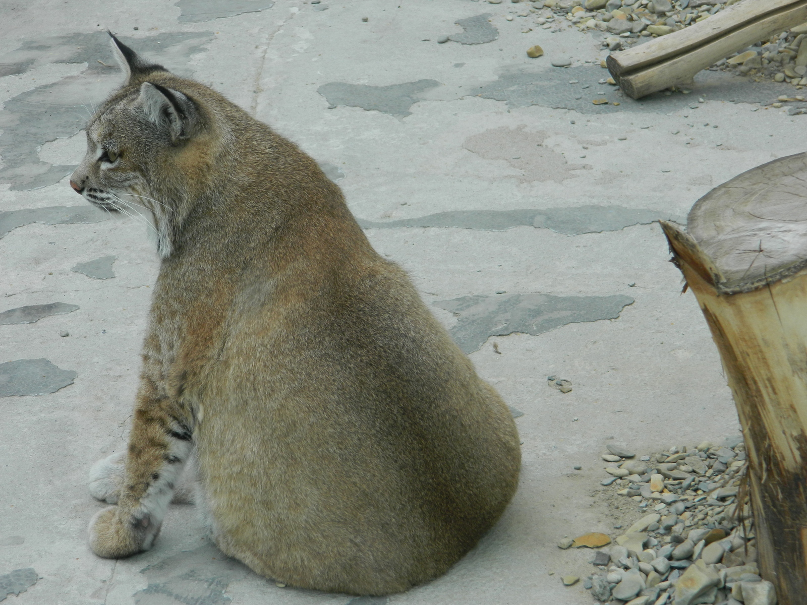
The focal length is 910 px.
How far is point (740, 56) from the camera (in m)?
7.45
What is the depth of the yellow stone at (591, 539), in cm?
339.8
